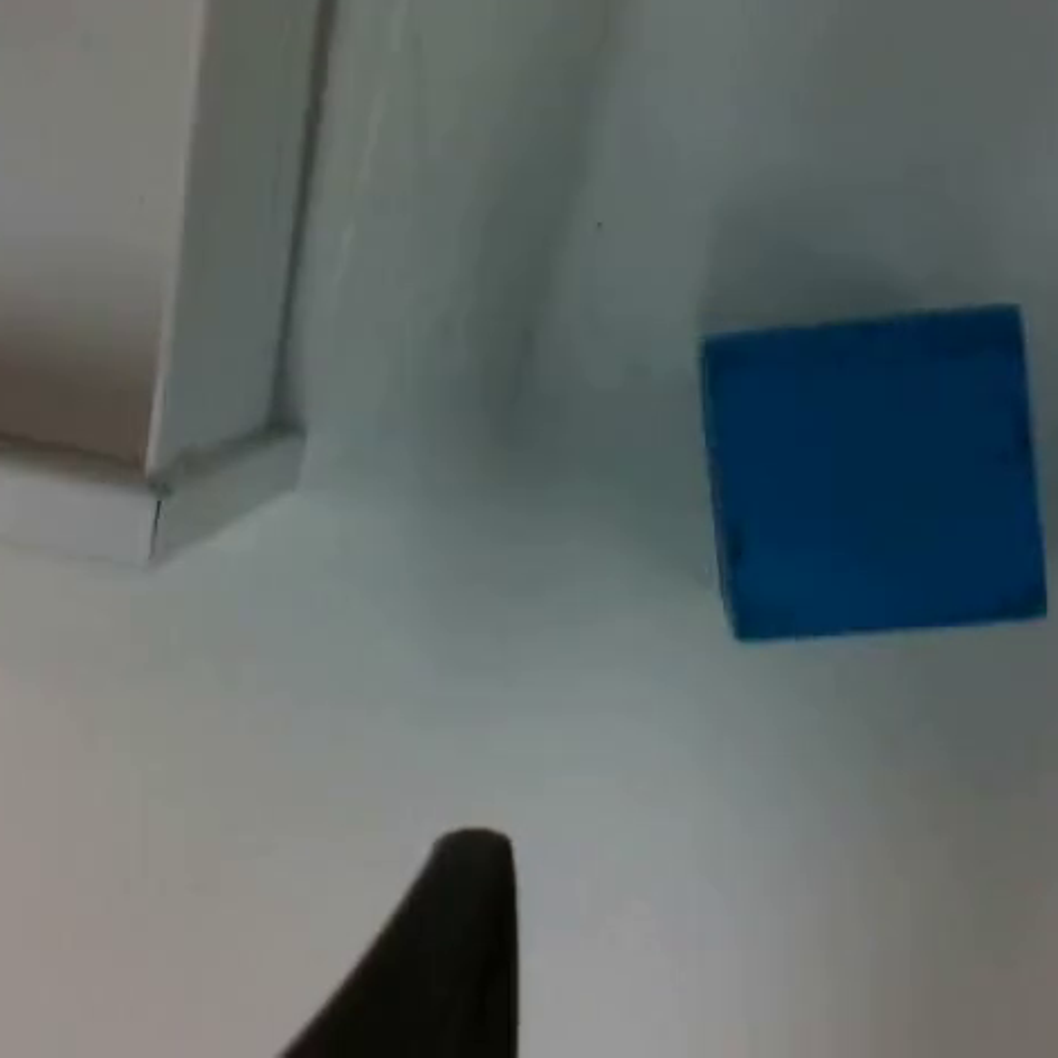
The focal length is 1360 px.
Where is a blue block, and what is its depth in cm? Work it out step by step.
Location: (872, 472)
Edges: (710, 490), (1035, 460)
Size in the image = √((1035 − 710)² + (490 − 460)²) = 326 px
Real size ≈ 4.9 cm
Distance = focal length × real size / size in the image = 1360 × 4.9 / 326 = 20.4 cm
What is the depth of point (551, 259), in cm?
26.1
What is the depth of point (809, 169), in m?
0.26
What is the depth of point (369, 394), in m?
0.27
